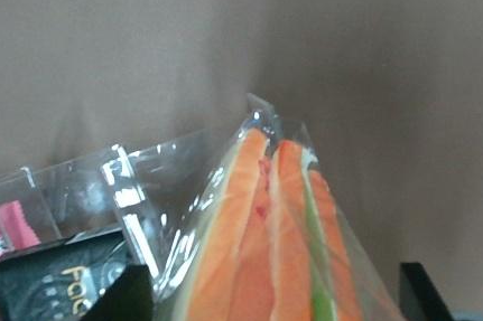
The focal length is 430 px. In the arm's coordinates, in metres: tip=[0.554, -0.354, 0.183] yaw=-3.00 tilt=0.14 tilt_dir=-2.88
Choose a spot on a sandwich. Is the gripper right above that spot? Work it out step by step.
Sandwich: pixel (280, 300)
Where the gripper would land: (279, 268)
Gap right in the image ≈ 0.000 m
Gap up in the image ≈ -0.002 m
Image right, in the arm's axes = (cos(yaw), sin(yaw)) = (cos(-3.00), sin(-3.00)) = (-0.990, -0.141)
Image up, in the arm's axes = (-sin(yaw), cos(yaw)) = (0.141, -0.990)
Move = gap right * image right + gap up * image up = 0.000 * (-0.990, -0.141) + (-0.002) * (0.141, -0.990) = (0.000, 0.002) m
New position = tip + move = (0.554, -0.354) + (0.000, 0.002) = (0.554, -0.352) m
Distance to move = sqrt(0.000^2 + 0.002^2) = 0.002 m
Lined up (within 0.02 m)? 0.002 < 0.02, so yes
